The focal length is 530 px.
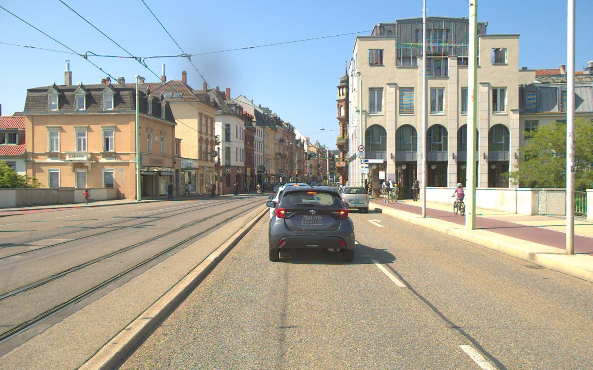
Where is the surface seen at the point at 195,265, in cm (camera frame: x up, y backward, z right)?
(-134, -924, -177)

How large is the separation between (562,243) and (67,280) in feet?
34.4

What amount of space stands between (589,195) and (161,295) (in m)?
18.0

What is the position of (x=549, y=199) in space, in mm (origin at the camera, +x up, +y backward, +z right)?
(-591, -22079, 10650)

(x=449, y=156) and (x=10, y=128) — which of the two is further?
(x=10, y=128)

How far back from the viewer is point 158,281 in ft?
25.7

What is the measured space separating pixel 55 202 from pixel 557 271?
38285 millimetres

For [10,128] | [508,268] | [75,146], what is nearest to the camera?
[508,268]

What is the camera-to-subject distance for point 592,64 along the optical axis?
64.8m

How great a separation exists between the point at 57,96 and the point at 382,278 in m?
51.4

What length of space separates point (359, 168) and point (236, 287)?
139 ft

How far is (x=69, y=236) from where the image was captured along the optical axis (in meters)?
15.1

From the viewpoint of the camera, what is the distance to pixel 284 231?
1029 centimetres

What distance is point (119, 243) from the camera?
13.2m

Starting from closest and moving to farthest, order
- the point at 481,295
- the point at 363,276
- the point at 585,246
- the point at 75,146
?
1. the point at 481,295
2. the point at 363,276
3. the point at 585,246
4. the point at 75,146

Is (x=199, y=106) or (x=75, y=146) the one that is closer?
(x=75, y=146)

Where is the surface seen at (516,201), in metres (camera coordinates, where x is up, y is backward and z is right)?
(-0.71, -23.70, 9.93)

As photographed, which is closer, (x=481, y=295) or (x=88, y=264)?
(x=481, y=295)

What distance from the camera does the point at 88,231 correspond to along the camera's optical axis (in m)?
16.9

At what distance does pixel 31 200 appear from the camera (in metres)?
37.2

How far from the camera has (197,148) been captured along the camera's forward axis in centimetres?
7121

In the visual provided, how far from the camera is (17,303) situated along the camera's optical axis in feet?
21.7

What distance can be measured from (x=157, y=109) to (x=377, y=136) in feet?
80.5
